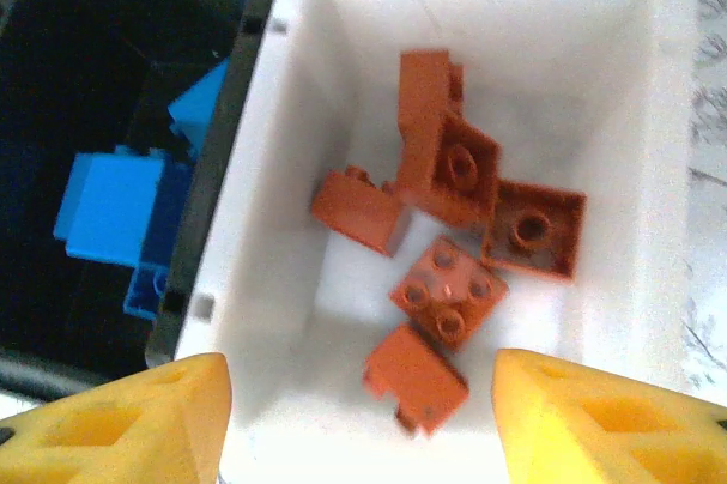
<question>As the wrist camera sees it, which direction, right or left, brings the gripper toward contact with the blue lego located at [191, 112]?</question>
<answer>left</answer>
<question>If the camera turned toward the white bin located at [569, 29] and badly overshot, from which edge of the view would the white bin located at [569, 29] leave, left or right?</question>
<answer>left</answer>
